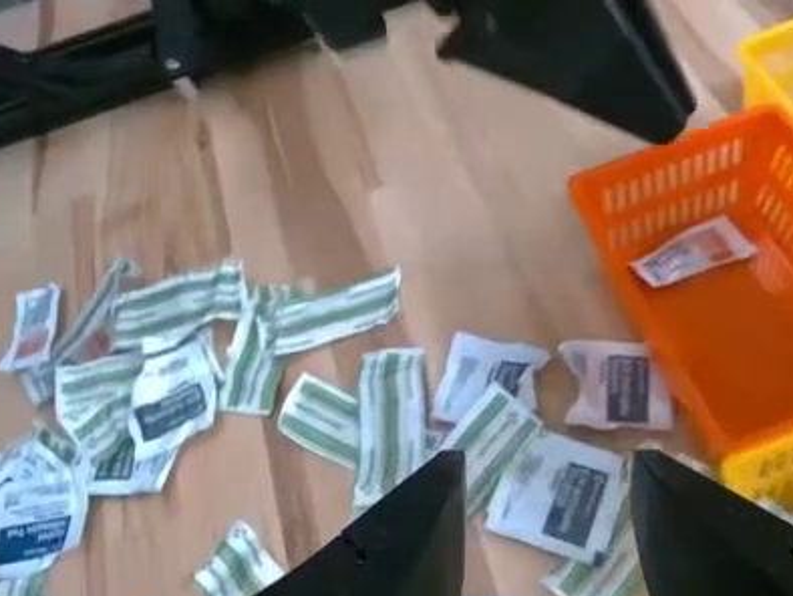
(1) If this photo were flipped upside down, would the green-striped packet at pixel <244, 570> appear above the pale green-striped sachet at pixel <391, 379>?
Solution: Yes
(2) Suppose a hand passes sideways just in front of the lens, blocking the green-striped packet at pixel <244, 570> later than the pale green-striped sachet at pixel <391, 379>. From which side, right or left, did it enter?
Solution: Right
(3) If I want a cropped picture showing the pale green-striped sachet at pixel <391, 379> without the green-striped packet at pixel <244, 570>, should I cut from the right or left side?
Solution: Left
